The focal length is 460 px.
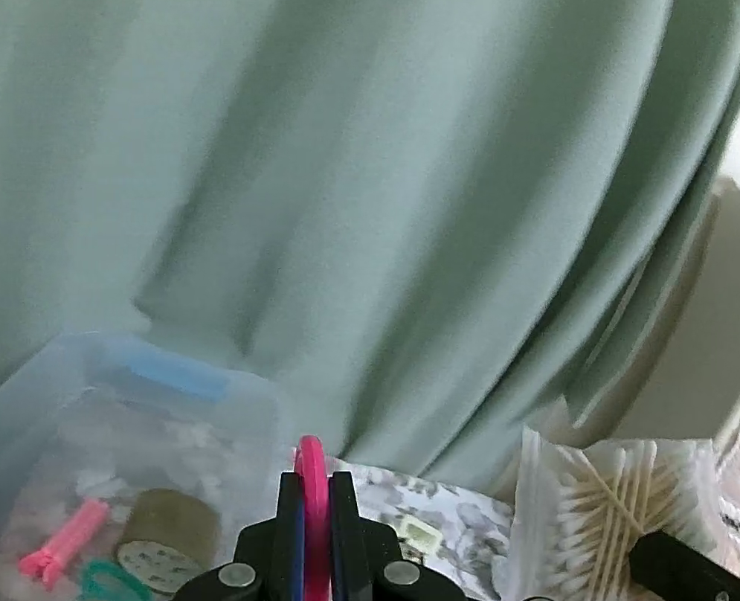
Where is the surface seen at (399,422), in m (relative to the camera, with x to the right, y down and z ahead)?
(0.036, 0.138, 0.511)

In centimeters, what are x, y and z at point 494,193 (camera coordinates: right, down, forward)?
(12.0, -10.5, 42.3)

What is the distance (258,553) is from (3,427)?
275 millimetres

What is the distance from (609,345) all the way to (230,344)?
1.376ft

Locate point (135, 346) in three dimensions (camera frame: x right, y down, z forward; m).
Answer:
(-0.197, 0.035, 0.349)

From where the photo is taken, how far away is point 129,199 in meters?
0.356

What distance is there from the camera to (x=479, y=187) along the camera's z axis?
435mm

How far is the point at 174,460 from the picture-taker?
0.445 meters

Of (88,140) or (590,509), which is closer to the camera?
(590,509)

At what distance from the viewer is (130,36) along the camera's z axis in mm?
272

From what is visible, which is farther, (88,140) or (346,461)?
(346,461)

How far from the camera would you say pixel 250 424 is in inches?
14.52

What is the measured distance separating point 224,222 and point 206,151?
7.2 cm

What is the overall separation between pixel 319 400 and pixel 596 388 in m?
0.317

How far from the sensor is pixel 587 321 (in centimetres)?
45.7

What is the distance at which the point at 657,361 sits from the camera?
0.505 metres

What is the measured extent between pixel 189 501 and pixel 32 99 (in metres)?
0.349

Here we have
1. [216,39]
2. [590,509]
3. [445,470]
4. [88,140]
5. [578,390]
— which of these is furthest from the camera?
[445,470]

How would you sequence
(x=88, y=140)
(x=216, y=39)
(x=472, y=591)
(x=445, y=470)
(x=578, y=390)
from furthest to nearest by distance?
(x=445, y=470), (x=578, y=390), (x=472, y=591), (x=216, y=39), (x=88, y=140)

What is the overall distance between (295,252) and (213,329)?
131mm

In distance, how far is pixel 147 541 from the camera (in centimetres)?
27.6

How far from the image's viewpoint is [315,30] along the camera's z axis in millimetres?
329

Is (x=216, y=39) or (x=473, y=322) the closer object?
(x=216, y=39)
